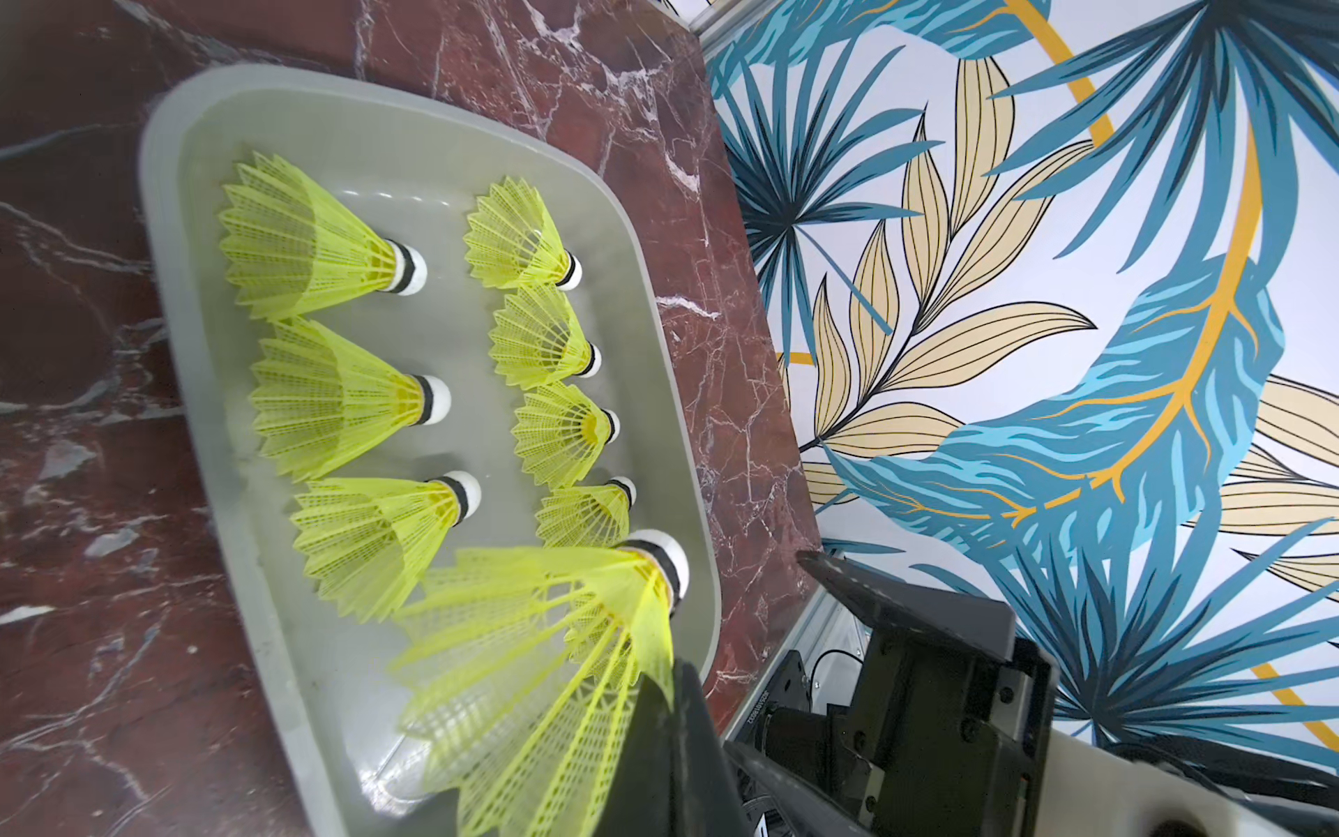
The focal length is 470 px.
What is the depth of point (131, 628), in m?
0.175
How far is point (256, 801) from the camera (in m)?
0.193
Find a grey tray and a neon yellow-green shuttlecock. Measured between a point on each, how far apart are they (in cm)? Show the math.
Grey tray: at (402, 155), depth ≈ 25.0 cm
Neon yellow-green shuttlecock: at (304, 254), depth ≈ 19.3 cm
Difference across the image ≈ 6.9 cm
Depth difference = 25.0 - 19.3 = 5.7 cm
Total distance = sqrt(difference across the image^2 + depth difference^2) = sqrt(6.9^2 + 5.7^2) = 8.9 cm
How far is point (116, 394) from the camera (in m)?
0.181
